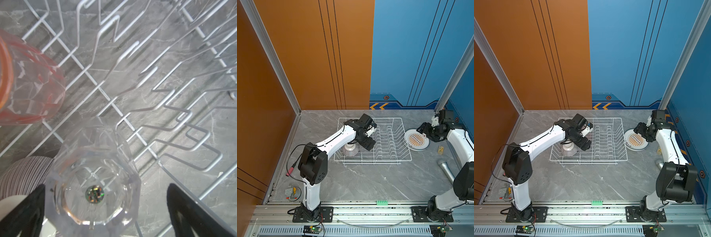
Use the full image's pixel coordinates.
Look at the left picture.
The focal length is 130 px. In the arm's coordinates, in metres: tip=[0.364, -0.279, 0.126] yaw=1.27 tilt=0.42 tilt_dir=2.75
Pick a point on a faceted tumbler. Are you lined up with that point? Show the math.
Faceted tumbler: at (94, 184)
Spot straight below the gripper: (106, 193)
Gap right in the picture ≈ -0.008 m
Gap up in the picture ≈ 0.007 m
Picture right, in the arm's axes = (cos(yaw), sin(yaw)) = (cos(1.27), sin(1.27)) = (0.296, 0.955)
Picture up, in the arm's axes = (-sin(yaw), cos(yaw)) = (-0.955, 0.296)
Move = gap right × picture right + gap up × picture up = -0.008 × (0.296, 0.955) + 0.007 × (-0.955, 0.296) = (-0.009, -0.006) m
Target = tip + move = (0.364, -0.279) + (-0.009, -0.006) = (0.355, -0.285) m
Length of the move = √((-0.009)² + (-0.006)²) = 0.011 m
Lined up (within 0.02 m)? 0.011 < 0.02, so yes
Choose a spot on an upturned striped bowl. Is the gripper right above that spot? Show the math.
Upturned striped bowl: at (18, 178)
Spot straight below the gripper: (106, 193)
Gap right in the picture ≈ -0.091 m
Gap up in the picture ≈ -0.014 m (measured in the arm's xy plane; from this camera angle, the point appears above the landing spot)
Picture right, in the arm's axes = (cos(yaw), sin(yaw)) = (cos(1.27), sin(1.27)) = (0.296, 0.955)
Picture up, in the arm's axes = (-sin(yaw), cos(yaw)) = (-0.955, 0.296)
Move = gap right × picture right + gap up × picture up = -0.091 × (0.296, 0.955) + (-0.014) × (-0.955, 0.296) = (-0.014, -0.091) m
Target = tip + move = (0.364, -0.279) + (-0.014, -0.091) = (0.350, -0.370) m
Length of the move = √((-0.014)² + (-0.091)²) = 0.092 m
Lined up (within 0.02 m)? 0.092 ≥ 0.02, so no
